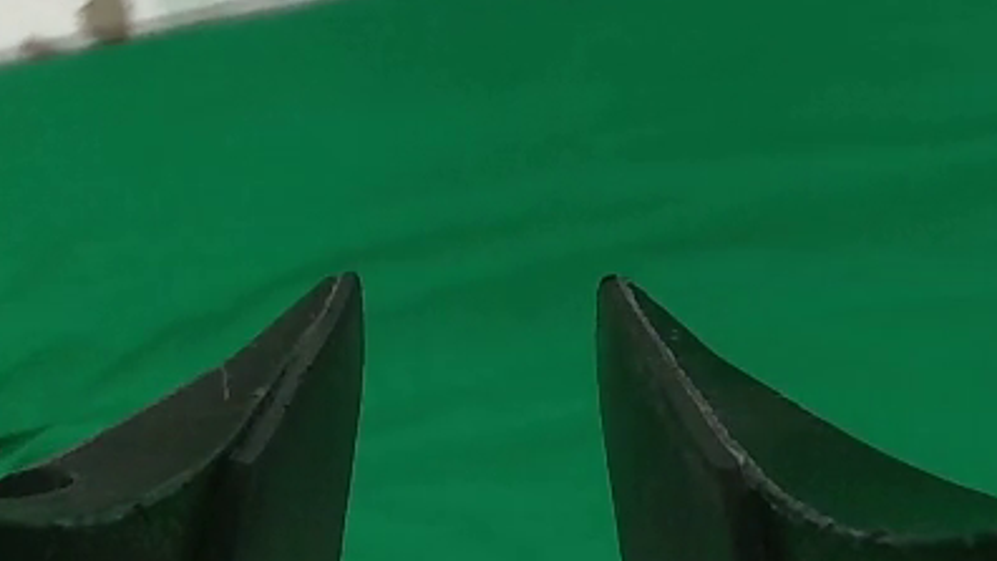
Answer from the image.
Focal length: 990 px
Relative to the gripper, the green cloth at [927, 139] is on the right.
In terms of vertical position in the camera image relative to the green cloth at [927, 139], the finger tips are further down.
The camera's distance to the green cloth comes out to 21.6 centimetres.
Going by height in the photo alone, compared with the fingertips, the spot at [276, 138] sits higher.
